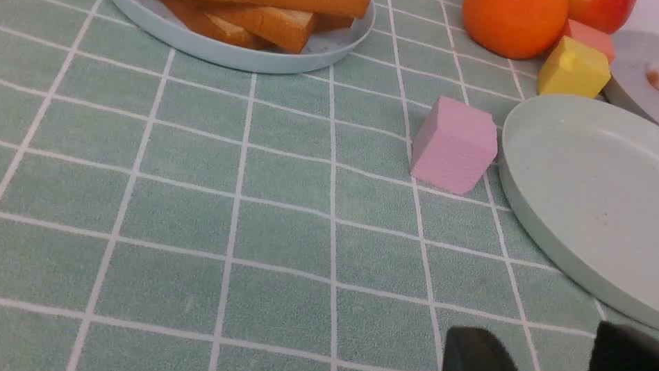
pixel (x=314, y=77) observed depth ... 40 cm
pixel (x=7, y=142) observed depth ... 27 cm
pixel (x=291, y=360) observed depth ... 24 cm
